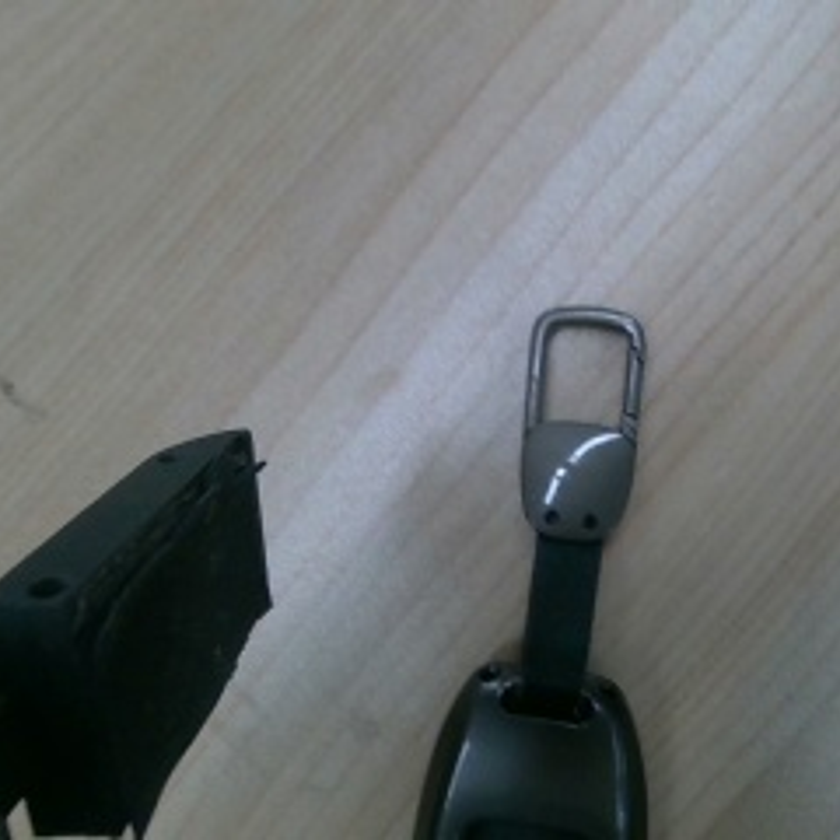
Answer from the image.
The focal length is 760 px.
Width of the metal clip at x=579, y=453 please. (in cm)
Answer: 2.0 cm
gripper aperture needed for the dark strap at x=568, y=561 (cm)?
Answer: 1.1 cm
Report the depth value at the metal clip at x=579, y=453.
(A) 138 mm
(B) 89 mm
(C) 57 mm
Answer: (A)
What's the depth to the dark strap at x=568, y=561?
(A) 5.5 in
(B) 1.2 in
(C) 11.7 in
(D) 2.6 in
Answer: (A)
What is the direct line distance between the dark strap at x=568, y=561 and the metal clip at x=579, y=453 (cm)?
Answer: 2.0 cm
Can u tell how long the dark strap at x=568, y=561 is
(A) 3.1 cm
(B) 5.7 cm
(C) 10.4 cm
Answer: (A)
